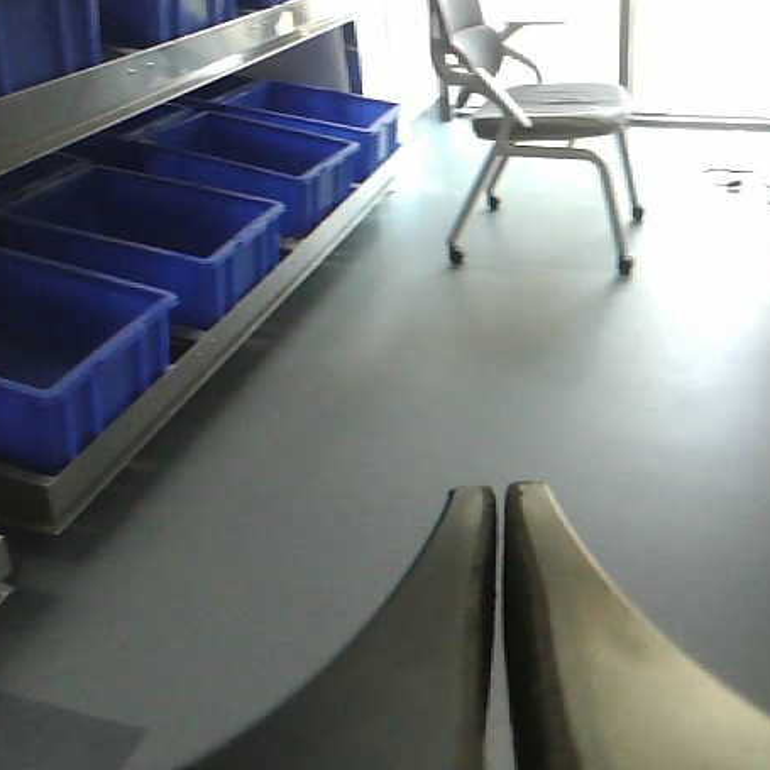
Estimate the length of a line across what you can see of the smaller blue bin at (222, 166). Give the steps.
Real size ≈ 56.1 cm
Endpoints: (138, 147), (348, 195)
Apparent size = √((348 - 138)² + (195 - 147)²) = 215 px
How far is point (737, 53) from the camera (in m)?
3.79
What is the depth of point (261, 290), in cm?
196.2
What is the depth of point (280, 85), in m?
2.76
